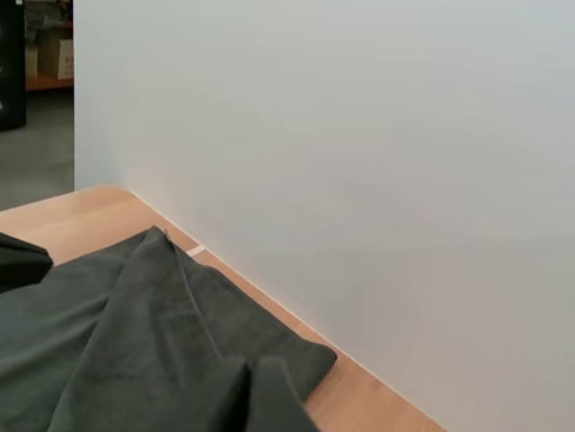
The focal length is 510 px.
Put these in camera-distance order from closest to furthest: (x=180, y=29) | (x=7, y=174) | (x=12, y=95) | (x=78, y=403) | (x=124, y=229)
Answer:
(x=78, y=403) < (x=180, y=29) < (x=124, y=229) < (x=7, y=174) < (x=12, y=95)

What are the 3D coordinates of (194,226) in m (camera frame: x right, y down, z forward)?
(-0.144, 0.017, 0.799)

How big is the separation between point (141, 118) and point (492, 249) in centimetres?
55.5

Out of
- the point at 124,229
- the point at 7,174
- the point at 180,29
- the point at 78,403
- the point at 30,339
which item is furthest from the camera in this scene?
the point at 7,174

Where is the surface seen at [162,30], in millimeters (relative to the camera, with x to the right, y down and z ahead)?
(-171, -254, 714)

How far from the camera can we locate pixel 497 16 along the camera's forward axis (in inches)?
17.80

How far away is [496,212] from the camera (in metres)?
0.504

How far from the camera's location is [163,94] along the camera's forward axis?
75.2 centimetres

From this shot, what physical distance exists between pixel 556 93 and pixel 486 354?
29.0 cm

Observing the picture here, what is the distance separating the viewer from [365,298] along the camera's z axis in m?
0.637

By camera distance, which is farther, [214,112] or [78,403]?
[214,112]

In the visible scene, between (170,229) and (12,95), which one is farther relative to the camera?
(12,95)

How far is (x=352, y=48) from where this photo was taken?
547mm

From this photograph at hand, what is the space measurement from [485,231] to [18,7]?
2.213 m

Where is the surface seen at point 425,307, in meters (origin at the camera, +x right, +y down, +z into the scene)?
(0.164, 0.109, 0.587)

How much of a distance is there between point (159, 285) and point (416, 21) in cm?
45.5

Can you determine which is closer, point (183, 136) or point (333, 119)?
point (333, 119)

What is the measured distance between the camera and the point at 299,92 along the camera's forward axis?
60.6 cm

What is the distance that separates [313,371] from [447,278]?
0.691 ft

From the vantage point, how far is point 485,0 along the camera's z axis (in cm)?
45.5

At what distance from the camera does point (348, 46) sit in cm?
54.9

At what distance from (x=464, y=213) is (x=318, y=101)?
21.0 centimetres

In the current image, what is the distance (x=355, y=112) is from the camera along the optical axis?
22.39 inches
